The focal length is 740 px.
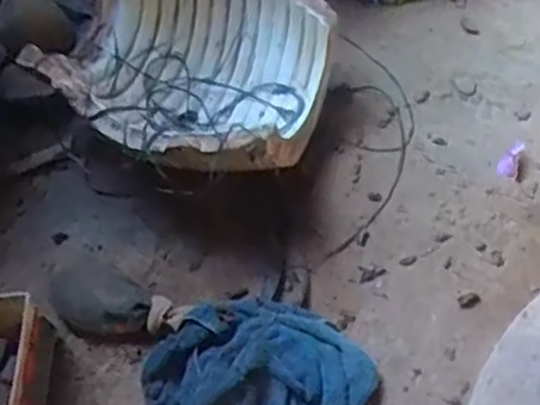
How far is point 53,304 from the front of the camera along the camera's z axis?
904 mm

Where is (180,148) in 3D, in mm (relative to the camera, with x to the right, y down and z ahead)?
(-97, -59, 846)

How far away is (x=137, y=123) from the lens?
90.5 cm

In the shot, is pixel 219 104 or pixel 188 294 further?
pixel 219 104

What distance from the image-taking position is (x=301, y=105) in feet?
3.255

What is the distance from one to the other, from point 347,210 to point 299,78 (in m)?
0.196

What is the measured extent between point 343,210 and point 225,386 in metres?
0.292

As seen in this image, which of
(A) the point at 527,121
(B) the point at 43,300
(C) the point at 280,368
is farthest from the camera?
(A) the point at 527,121

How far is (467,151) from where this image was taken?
1000 millimetres

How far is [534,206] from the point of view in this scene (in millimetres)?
940

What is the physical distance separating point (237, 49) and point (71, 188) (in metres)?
0.298

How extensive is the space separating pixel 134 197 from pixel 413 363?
17.20 inches

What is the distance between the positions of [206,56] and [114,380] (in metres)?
0.467

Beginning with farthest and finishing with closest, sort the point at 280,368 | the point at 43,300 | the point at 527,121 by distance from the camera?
the point at 527,121, the point at 43,300, the point at 280,368

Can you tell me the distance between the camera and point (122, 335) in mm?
898

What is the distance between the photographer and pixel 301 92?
1.005m

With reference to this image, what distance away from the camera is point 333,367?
81.4 centimetres

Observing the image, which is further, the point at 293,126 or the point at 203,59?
the point at 203,59

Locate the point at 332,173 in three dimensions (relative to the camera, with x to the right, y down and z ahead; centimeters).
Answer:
(8.5, -3.8, 98.9)

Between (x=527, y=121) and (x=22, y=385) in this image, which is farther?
(x=527, y=121)

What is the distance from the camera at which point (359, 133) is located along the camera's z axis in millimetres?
1020

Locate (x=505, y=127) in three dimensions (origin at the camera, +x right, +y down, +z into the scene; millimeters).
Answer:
(330, -106, 1013)

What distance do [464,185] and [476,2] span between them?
0.347 m
